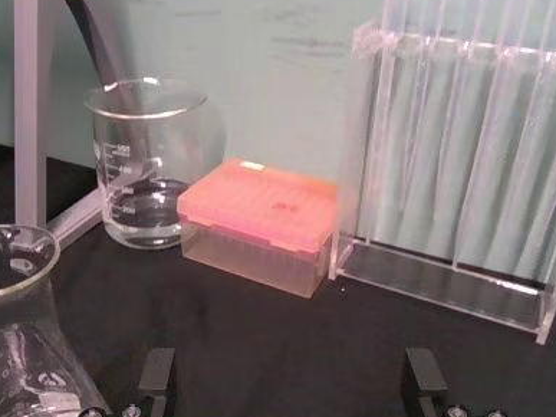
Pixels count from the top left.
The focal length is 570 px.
How far back from the lens is the surface at [470, 406]? -> About 33.4 centimetres.
How far into the scene is the surface at [290, 181], counting from the camera? -> About 45.7 centimetres.
Pick the farther one: the surface at [12, 416] or the surface at [191, 45]. -> The surface at [191, 45].
Estimate the distance between the camera and the surface at [371, 285]. -> About 43.0 centimetres.
Tell me how far into the scene the surface at [111, 295] sits, measured from the camera. -> About 41.0 centimetres.
Checking: how far is the surface at [394, 393] from my camera right now? -> About 34.2 centimetres.
The surface at [191, 45] is how far from the surface at [394, 393]? -> About 31.3 centimetres.
